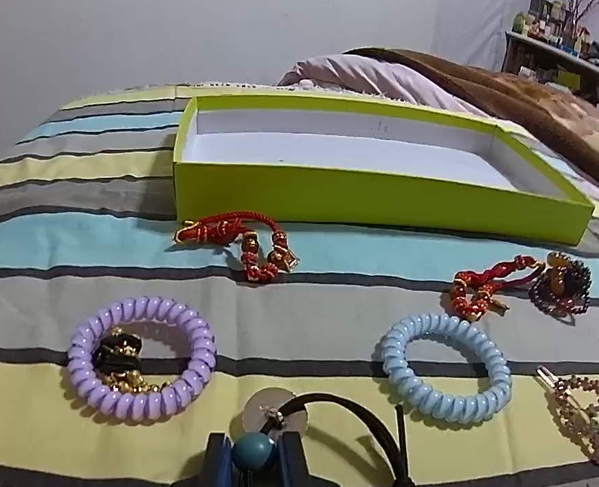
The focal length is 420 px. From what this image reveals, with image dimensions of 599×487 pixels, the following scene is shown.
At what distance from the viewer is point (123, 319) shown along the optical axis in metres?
0.148

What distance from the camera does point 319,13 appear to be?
1399 mm

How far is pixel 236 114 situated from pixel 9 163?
191mm

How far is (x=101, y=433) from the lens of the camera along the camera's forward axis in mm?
114

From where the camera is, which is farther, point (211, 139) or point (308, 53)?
point (308, 53)

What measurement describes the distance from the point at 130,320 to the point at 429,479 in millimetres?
122

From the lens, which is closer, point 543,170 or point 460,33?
point 543,170

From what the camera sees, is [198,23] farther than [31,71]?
Yes

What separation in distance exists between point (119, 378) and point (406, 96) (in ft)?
2.128

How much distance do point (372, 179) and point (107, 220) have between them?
5.64 inches

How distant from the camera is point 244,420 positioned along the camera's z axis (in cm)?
12.5

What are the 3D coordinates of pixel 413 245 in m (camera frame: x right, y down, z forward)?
(0.062, -0.001, 0.226)

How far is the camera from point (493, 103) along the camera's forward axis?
68.3 cm

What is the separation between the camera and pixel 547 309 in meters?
0.198

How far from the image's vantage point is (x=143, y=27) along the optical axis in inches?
43.21

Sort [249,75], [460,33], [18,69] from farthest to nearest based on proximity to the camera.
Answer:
1. [460,33]
2. [249,75]
3. [18,69]

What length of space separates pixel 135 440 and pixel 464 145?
36.7cm

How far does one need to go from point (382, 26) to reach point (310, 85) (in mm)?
1083

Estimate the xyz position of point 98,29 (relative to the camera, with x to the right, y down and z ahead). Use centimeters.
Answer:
(-54.5, -66.1, 102.3)

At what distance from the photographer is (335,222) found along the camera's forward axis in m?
0.232

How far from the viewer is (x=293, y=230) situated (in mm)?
222

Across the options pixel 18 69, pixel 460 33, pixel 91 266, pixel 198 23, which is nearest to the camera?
pixel 91 266

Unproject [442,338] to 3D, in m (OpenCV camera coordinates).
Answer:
(0.061, 0.038, 0.170)
